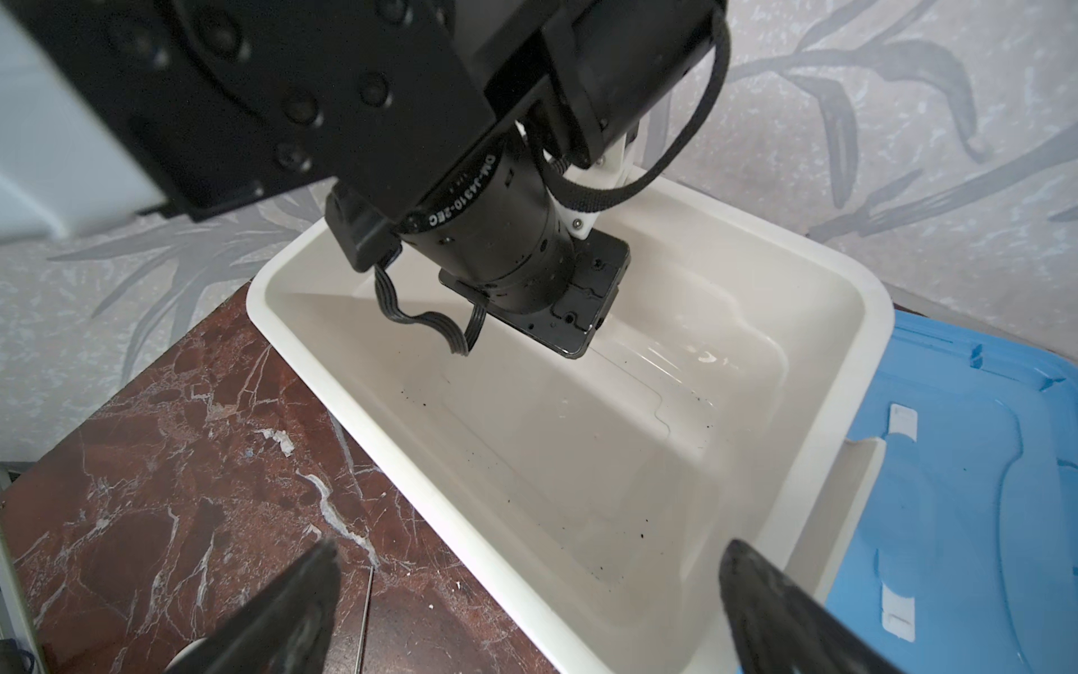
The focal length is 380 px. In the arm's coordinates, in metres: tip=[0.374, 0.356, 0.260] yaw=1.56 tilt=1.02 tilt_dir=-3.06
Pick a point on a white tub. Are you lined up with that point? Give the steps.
White tub: at (787, 240)
Spot straight below the gripper: (565, 576)
Error right in the picture ≈ 0.144 m
Error up in the picture ≈ 0.152 m
Picture right, in the arm's axes = (cos(yaw), sin(yaw)) = (cos(1.56), sin(1.56)) = (0.011, 1.000)
Picture up, in the arm's axes = (-sin(yaw), cos(yaw)) = (-1.000, 0.011)
Move = error right × picture right + error up × picture up = 0.144 × (0.011, 1.000) + 0.152 × (-1.000, 0.011) = (-0.150, 0.146) m
New position = tip + move = (0.374, 0.356) + (-0.150, 0.146) = (0.224, 0.502) m
Distance to move = √((-0.150)² + 0.146²) = 0.209 m
Lined up (within 0.02 m)? 0.209 ≥ 0.02, so no
